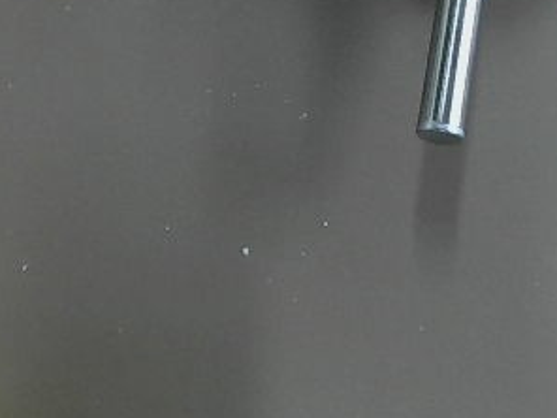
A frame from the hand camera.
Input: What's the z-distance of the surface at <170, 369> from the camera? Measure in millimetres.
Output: 387 millimetres.
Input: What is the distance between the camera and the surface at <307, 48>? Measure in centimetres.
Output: 39.4 centimetres.
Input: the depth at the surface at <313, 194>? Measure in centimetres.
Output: 38.8 centimetres.
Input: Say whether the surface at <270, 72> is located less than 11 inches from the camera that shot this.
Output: No.
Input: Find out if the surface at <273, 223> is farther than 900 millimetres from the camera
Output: No.
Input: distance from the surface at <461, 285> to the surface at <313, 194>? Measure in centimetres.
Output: 7.6 centimetres.
